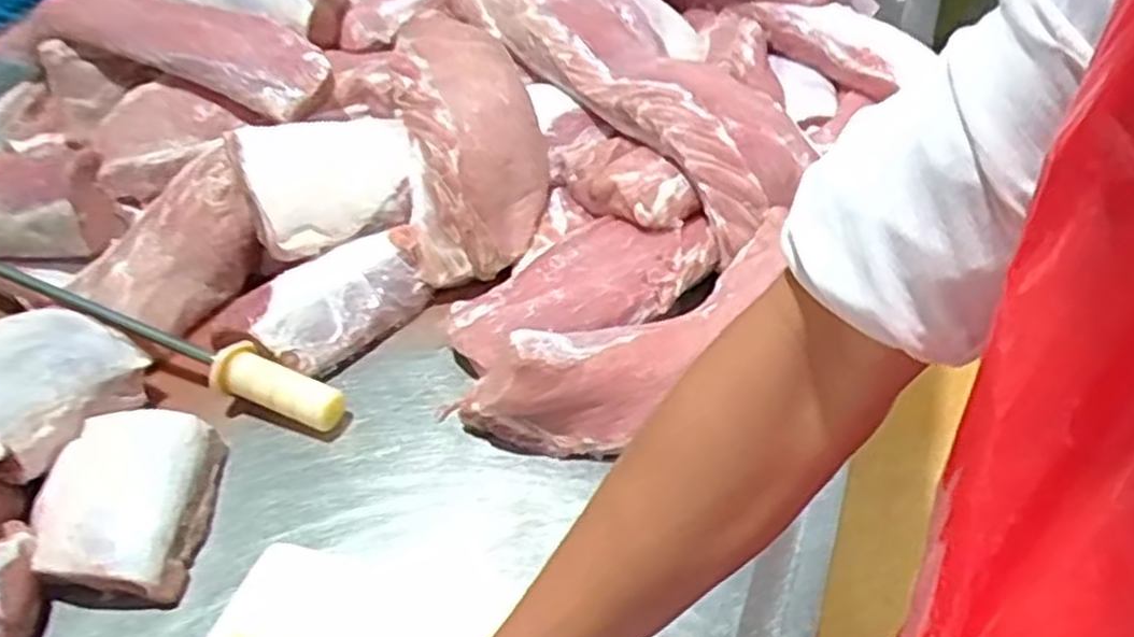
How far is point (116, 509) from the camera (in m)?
0.60
